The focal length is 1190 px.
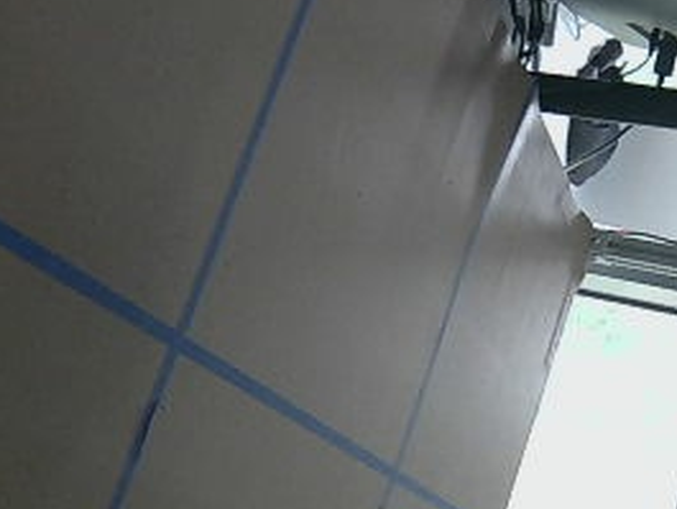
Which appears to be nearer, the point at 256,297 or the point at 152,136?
the point at 152,136

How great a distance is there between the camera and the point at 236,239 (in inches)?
29.06

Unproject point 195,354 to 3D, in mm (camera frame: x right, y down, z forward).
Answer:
(-85, 60, 721)

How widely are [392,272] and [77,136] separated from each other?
398 millimetres

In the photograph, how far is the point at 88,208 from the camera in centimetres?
61.2

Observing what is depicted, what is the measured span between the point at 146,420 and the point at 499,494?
2.382 feet

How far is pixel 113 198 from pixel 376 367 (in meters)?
0.382

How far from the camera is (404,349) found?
1.007 metres

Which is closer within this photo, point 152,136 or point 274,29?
point 152,136

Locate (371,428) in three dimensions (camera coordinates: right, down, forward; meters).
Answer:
(0.027, 0.143, 0.974)

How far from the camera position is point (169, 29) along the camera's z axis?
25.32 inches

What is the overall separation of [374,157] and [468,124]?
0.180m

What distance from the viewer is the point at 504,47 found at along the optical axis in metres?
1.076

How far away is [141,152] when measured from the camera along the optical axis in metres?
0.642

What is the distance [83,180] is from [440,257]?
0.483m

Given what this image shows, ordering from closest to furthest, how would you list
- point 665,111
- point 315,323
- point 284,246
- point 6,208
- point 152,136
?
1. point 6,208
2. point 152,136
3. point 284,246
4. point 315,323
5. point 665,111

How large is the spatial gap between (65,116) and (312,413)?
1.168 ft

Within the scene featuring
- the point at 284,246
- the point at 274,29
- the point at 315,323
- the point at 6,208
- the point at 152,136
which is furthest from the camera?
the point at 315,323

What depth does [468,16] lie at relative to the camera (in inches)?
39.03

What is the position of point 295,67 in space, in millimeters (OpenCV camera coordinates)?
(-25, -114, 761)

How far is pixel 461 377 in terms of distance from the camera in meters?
1.143

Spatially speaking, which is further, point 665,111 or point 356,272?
point 665,111

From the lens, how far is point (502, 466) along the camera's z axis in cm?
132.0
